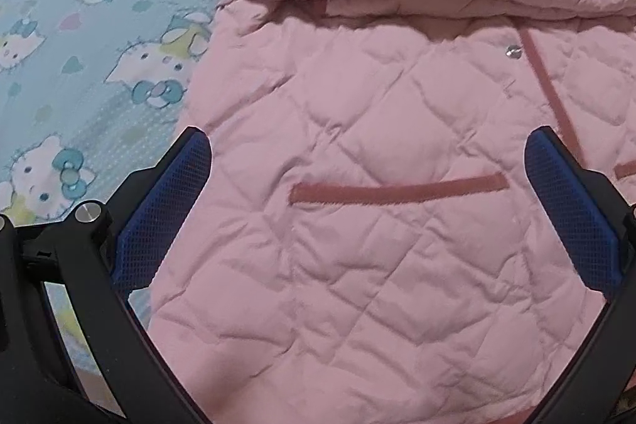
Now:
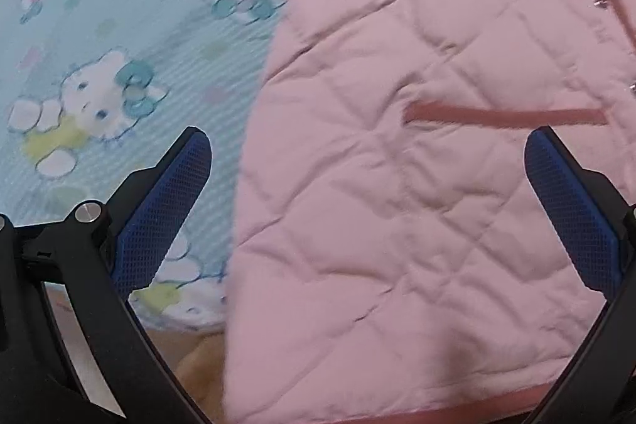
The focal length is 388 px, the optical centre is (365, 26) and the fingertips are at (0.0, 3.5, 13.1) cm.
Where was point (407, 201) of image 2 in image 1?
[297, 275]
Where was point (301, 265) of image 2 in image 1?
[202, 330]
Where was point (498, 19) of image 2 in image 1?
[390, 89]
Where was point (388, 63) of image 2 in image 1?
[274, 148]
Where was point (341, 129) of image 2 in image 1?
[232, 212]
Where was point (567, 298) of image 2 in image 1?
[464, 359]
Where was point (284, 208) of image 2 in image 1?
[186, 282]
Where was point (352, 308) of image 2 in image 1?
[247, 366]
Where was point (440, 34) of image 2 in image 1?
[326, 114]
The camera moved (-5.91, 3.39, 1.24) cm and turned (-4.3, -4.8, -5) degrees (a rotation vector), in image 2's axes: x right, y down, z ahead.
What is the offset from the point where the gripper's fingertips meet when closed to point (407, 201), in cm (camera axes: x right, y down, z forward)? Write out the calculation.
Match in image 1: (297, 275)
Lens distortion: too large to triangulate
Estimated depth ≈ 19.3 cm
Right of the camera ≈ 2.3 cm
Down from the camera ≈ 9.4 cm
From the fingertips = (right, down, depth) - fingertips = (2.3, 9.4, 19.3) - (0.0, 3.5, 13.1) = (2.3, 5.9, 6.2) cm
Between the fingers? no
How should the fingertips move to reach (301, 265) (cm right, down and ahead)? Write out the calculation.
Match in image 1: (202, 330)
Lens distortion: too large to triangulate
Estimated depth ≈ 15.7 cm
Right of the camera ≈ -3.0 cm
Down from the camera ≈ 11.3 cm
From the fingertips = (right, down, depth) - fingertips = (-3.0, 11.3, 15.7) - (0.0, 3.5, 13.1) = (-3.0, 7.8, 2.6) cm
Between the fingers? no
